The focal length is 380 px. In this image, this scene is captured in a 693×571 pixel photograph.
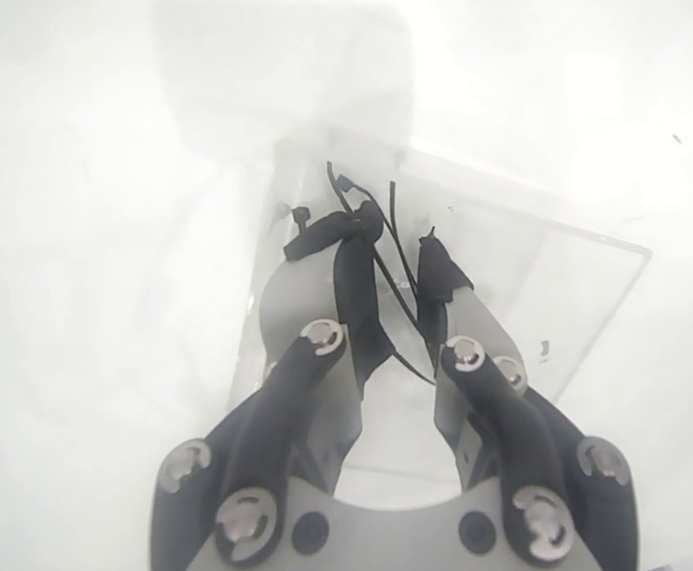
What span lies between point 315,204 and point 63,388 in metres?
0.123

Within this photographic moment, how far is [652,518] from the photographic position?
210mm

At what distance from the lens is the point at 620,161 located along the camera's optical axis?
0.114 meters

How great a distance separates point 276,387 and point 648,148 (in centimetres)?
13.5

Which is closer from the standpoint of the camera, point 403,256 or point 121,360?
point 403,256

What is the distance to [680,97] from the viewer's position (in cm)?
10.4

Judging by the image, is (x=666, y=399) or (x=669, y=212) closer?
(x=669, y=212)

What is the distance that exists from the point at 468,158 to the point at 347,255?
50mm

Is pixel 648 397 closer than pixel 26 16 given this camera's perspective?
No

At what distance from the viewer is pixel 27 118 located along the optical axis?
0.396ft

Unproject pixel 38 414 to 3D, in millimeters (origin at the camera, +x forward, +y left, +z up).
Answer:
(176, 117, -49)

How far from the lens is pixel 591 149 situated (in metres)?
0.113

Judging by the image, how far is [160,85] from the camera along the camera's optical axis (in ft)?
0.372

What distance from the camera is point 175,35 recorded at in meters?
0.107

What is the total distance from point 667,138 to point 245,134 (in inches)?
5.34

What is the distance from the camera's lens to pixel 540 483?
62 mm

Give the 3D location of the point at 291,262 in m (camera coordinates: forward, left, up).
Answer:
(0.119, 0.015, 0.008)
